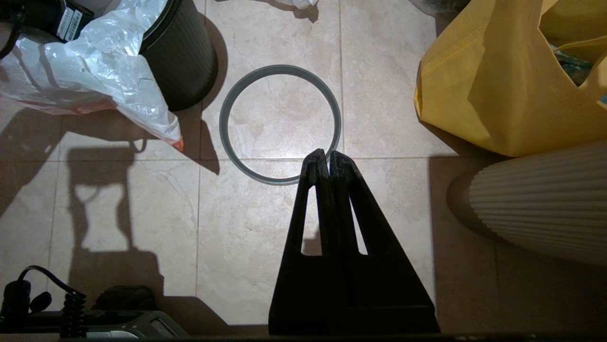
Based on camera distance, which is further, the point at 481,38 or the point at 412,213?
the point at 412,213

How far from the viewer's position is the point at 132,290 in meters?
0.547

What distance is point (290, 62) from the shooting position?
669 millimetres

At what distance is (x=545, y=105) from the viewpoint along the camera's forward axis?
371 mm

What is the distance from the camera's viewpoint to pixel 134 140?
65.5 cm

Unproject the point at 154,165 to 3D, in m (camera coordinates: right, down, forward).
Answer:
(-0.316, -0.010, 0.649)

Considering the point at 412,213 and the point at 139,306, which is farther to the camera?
the point at 412,213

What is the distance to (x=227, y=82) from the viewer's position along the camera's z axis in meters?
0.668

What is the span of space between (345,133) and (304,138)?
88 millimetres

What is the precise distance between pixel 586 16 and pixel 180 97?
667 millimetres

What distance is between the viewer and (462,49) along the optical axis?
1.677ft

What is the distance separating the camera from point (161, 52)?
1.483 ft

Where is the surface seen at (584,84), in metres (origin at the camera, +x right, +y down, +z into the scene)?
(0.299, -0.090, 0.320)

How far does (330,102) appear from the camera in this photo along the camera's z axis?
658 mm

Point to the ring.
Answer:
(225, 118)

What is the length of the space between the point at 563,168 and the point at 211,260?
594 mm

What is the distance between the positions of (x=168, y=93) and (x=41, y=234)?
410 mm

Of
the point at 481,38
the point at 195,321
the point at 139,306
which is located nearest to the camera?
the point at 481,38
